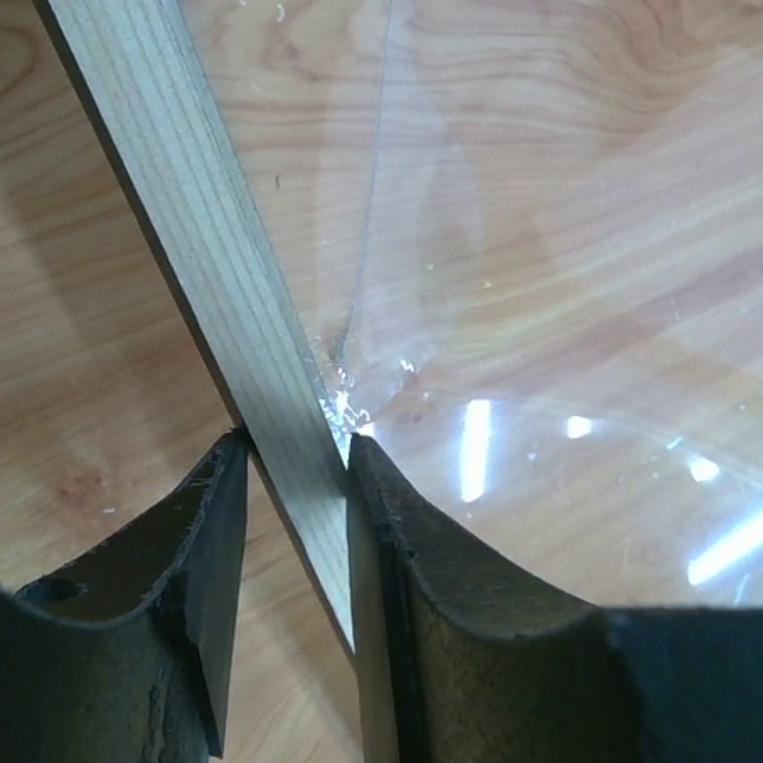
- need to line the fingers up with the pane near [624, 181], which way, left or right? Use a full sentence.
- Measured against the claw, the pane near [624, 181] lies right.
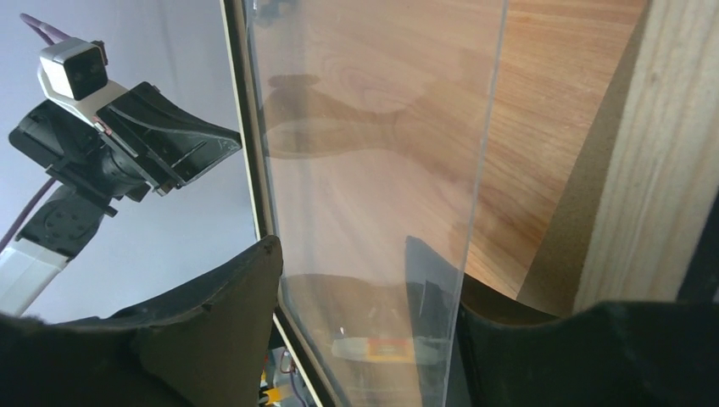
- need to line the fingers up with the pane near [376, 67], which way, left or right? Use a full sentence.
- Measured against the claw, the pane near [376, 67] lies right.
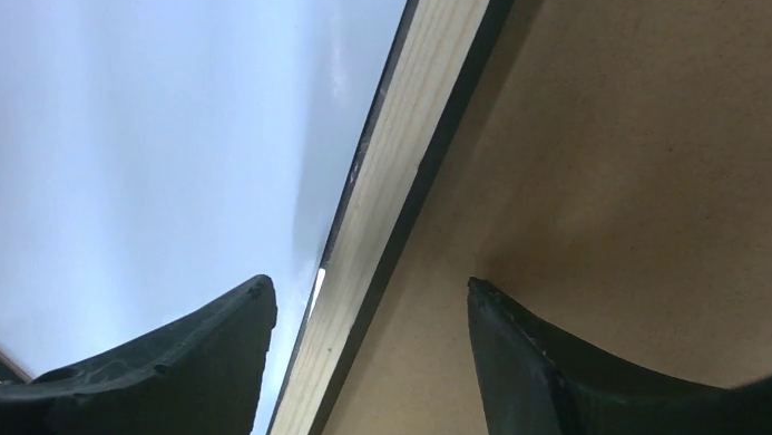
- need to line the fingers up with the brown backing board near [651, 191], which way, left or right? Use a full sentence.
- Measured against the claw, the brown backing board near [651, 191] lies right.
